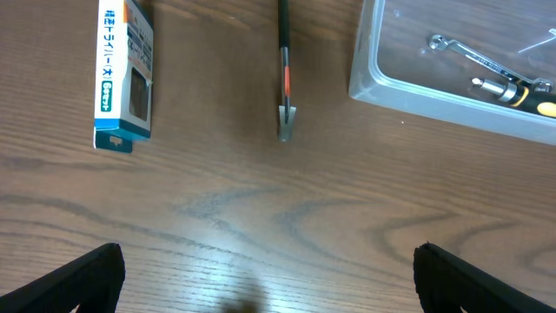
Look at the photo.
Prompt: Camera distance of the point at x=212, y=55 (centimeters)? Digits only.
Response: 32.8

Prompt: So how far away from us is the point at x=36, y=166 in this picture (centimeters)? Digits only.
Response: 30.3

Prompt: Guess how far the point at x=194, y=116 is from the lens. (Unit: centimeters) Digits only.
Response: 32.2

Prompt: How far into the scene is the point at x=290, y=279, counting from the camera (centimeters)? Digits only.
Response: 32.0

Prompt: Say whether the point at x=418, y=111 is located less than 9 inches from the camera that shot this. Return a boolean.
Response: False

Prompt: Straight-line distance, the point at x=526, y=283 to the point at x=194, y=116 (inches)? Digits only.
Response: 17.8

